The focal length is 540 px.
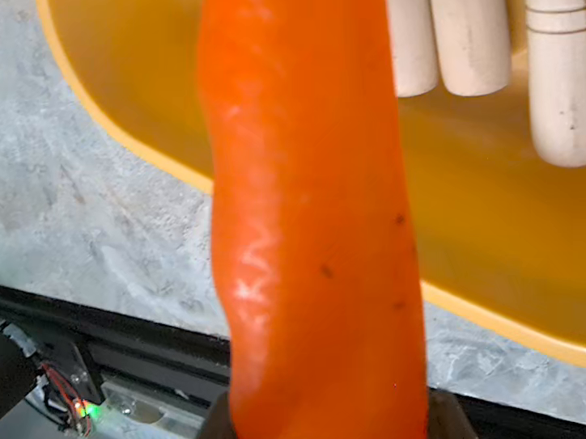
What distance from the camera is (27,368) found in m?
0.541

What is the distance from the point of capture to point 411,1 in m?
0.171

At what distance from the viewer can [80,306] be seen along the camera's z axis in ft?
1.637

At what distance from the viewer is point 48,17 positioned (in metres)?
0.201

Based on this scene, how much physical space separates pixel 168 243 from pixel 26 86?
0.140 metres

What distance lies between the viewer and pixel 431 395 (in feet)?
0.268

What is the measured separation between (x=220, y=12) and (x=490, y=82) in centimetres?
13.1

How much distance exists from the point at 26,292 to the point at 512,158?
0.488 m

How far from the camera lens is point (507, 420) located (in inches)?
11.53

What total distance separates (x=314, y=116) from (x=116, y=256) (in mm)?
374

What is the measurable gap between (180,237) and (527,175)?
234 millimetres

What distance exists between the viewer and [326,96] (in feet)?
0.213

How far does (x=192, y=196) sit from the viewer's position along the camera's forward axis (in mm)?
335

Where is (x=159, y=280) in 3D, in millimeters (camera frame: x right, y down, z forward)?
(-90, 35, 399)

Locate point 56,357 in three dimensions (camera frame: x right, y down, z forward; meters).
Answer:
(-0.207, 0.108, 0.529)

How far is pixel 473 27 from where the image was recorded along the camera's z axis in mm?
165

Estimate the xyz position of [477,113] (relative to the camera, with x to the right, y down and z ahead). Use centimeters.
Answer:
(6.9, -3.7, 19.6)
